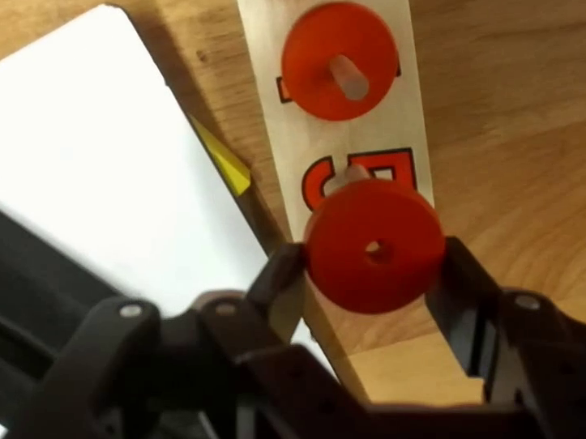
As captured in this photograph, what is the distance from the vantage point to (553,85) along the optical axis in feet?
0.721

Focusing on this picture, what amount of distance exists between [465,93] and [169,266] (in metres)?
0.124

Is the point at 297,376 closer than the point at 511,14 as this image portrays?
Yes

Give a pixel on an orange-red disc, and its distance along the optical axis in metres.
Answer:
(356, 282), 0.156 metres

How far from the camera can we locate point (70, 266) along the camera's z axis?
20.3 centimetres

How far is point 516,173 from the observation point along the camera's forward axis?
23.4cm

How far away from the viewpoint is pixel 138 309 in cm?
12.1

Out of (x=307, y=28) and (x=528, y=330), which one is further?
(x=307, y=28)

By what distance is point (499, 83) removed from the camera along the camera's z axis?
21.8cm

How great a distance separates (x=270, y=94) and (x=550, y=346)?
4.83 inches

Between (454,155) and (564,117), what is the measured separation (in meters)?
0.042

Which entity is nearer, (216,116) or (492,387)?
(492,387)

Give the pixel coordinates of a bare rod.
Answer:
[348,176]

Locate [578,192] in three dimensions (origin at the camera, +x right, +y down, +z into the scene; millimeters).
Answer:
(111, -11, 239)

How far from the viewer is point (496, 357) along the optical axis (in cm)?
12.8

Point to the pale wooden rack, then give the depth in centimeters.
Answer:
(304,131), 20.5 centimeters

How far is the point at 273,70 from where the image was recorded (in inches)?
7.66

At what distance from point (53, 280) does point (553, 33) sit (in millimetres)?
192

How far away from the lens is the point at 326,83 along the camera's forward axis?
0.618 ft

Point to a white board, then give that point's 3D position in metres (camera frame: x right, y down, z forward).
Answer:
[76, 161], at (-0.071, -0.019, 0.191)

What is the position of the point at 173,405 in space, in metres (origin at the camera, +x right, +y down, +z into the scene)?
(-0.023, 0.036, 0.117)
